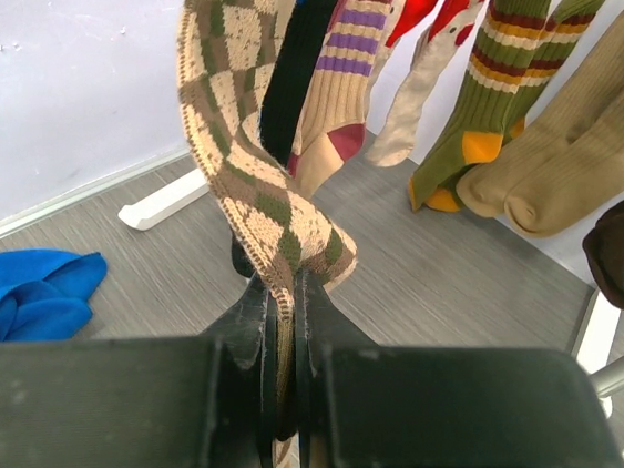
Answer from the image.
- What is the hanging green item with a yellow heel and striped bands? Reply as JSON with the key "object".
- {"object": "sock"}
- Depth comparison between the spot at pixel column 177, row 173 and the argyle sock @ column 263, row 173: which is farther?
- the spot at pixel column 177, row 173
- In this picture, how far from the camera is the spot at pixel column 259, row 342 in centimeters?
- 8.3 cm
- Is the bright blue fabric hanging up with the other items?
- No, it's lying on the floor.
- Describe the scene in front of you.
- Several long socks in different colours and patterns hang above a grey wood-look floor, next to pale walls. Dark gripper jaws in the foreground are around a checkered knit sock in brown, green and cream. A piece of bright blue fabric lies on the floor to the left, and white bars that look like the feet of a rack are visible on either side.
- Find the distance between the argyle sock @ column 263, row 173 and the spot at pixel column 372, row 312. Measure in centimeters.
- 39.4 cm
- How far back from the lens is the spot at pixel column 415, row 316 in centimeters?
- 50.9 cm
